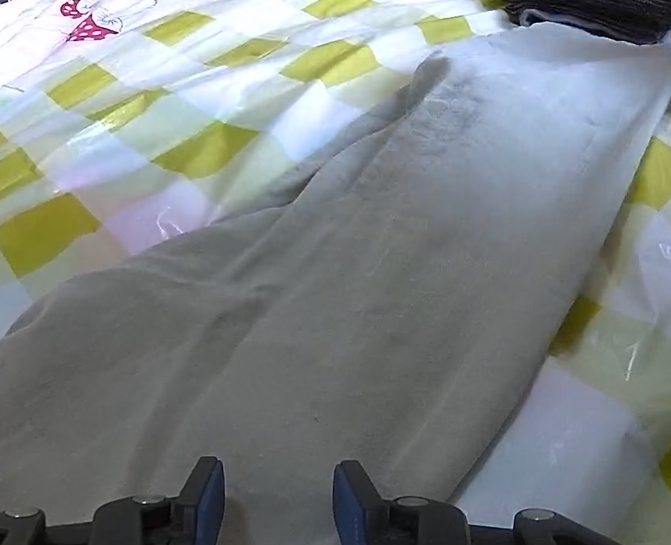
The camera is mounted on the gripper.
- Are the camera and the spot at <182, 85> separated by more than 20 centimeters? True or false?
- true
- How far does the spot at <171, 15> sit from the spot at <155, 81>? Reply in plain English.
- In the real scene, the spot at <155, 81> and the spot at <171, 15> are separated by 16.0 centimeters, point to point.
- Say whether the spot at <634, 179> is located less than 50 centimeters from the camera that shot this. True or false?
- true
- Please compute the straight-line distance between the spot at <593, 375> and the spot at <182, 85>. Reply in plain English.
- The distance separating the spot at <593, 375> and the spot at <182, 85> is roughly 37.1 centimeters.
